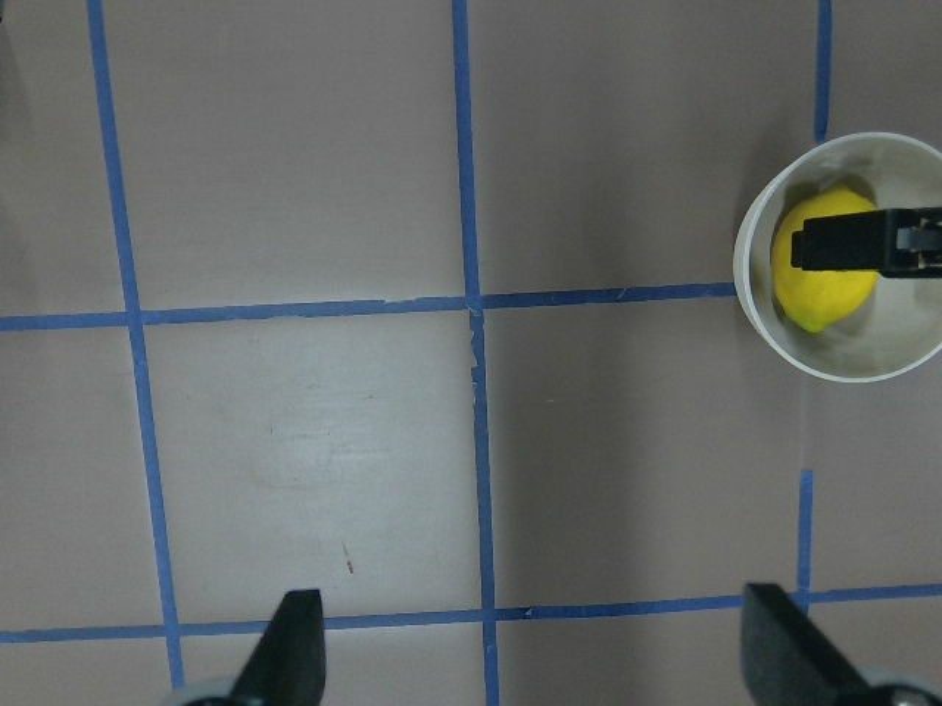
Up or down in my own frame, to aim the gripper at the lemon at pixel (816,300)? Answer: up
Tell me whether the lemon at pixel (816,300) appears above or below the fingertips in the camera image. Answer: above
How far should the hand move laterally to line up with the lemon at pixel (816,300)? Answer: right 20.0cm
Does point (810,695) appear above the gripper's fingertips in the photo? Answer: no
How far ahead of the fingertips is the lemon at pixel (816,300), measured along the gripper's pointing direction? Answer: 27.8cm
